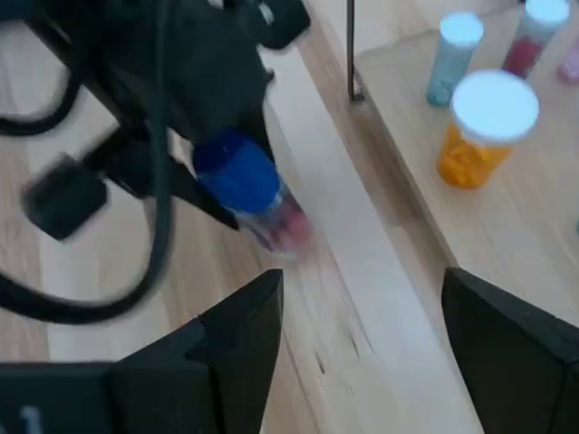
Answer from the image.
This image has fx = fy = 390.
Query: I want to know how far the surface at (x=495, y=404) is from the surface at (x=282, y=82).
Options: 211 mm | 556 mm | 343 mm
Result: 343 mm
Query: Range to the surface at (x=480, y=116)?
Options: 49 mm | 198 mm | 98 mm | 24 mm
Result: 198 mm
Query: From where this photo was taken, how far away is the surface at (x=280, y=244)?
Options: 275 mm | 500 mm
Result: 275 mm
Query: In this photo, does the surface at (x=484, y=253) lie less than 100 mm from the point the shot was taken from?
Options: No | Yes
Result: No
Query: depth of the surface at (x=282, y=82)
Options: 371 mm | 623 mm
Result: 371 mm
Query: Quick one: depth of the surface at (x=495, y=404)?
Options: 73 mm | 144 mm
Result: 73 mm
